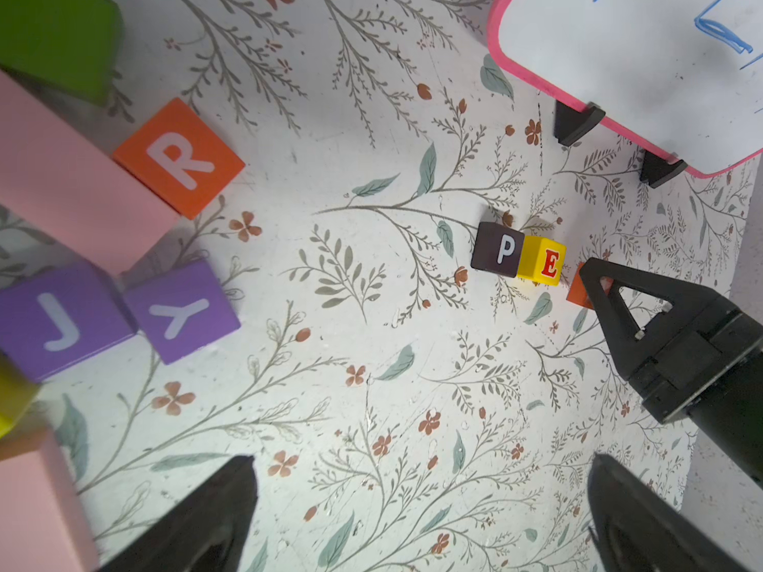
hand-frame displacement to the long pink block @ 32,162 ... 0.124 m left, 0.070 m up, 0.048 m forward
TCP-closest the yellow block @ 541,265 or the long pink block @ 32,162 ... the long pink block
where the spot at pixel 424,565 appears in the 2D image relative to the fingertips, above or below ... below
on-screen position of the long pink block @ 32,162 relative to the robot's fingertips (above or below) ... above
